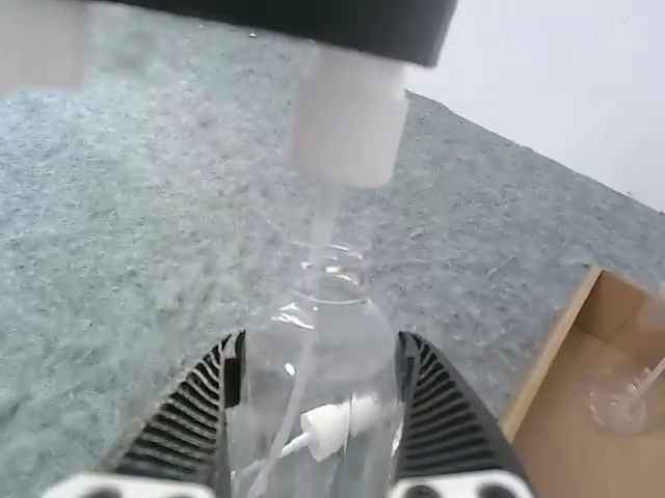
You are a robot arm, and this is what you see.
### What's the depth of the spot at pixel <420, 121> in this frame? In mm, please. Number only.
476

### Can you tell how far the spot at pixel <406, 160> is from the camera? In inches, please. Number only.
16.8

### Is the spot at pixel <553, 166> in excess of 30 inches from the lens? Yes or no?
no

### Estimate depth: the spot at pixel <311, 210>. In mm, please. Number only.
361

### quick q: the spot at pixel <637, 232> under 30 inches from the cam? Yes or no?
yes

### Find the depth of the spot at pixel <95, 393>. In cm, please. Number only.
24.2

